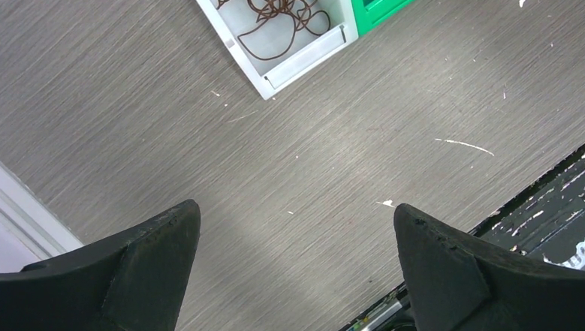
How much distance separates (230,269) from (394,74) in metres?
0.311

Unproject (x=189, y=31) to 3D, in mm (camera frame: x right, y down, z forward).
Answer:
(-115, -150, 365)

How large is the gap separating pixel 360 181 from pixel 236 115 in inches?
6.65

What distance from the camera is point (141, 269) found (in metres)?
0.096

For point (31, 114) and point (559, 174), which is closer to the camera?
point (31, 114)

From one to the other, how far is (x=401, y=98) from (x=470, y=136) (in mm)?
99

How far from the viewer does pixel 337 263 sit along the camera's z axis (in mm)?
413

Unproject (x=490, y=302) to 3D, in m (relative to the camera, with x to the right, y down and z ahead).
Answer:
(0.046, 0.032, 0.072)

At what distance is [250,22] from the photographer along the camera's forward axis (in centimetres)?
35.7

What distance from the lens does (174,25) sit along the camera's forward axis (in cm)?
36.3

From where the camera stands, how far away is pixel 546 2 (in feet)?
1.205

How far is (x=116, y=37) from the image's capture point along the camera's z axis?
1.194 feet

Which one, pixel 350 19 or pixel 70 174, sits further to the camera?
pixel 70 174

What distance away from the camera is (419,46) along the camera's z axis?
372mm

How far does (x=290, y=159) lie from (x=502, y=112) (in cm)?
26.3

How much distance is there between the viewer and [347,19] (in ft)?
1.032

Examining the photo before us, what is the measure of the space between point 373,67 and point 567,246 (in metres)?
0.348

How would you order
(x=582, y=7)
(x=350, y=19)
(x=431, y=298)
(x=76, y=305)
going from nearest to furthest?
(x=76, y=305) < (x=431, y=298) < (x=350, y=19) < (x=582, y=7)

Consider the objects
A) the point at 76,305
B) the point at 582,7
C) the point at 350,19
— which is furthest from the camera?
the point at 582,7

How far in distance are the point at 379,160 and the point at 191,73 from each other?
243 mm

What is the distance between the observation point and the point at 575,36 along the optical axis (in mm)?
374

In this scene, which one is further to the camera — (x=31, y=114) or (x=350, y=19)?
(x=31, y=114)

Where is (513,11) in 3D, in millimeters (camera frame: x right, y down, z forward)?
(257, -179, 368)
